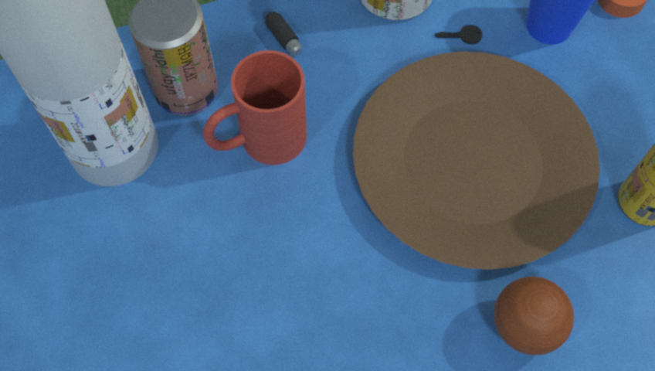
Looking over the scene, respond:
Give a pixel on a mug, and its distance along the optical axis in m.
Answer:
[266,91], 0.758 m

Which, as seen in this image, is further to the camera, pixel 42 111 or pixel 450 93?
pixel 450 93

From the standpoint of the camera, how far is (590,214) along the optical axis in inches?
29.24

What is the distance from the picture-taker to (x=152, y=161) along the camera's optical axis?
765 mm

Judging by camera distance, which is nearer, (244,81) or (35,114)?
(244,81)

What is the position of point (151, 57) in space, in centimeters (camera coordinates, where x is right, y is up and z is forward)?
(-15.9, 11.5, 69.9)

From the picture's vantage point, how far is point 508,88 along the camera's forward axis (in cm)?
79.1

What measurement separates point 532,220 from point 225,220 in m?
0.291

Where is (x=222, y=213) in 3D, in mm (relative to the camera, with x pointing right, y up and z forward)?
(-101, -27, 742)

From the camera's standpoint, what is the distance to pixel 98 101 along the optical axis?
63.1 cm

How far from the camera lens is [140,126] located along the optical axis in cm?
71.0

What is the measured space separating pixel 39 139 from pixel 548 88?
20.26 inches

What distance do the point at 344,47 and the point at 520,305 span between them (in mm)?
340

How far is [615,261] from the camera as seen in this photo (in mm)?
722

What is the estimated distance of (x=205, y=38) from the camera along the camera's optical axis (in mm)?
718

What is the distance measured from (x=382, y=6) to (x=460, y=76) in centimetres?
11.3

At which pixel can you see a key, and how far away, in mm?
(464,34), 830 mm

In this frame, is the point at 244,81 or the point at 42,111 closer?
the point at 42,111

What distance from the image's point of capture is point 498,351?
68.5cm
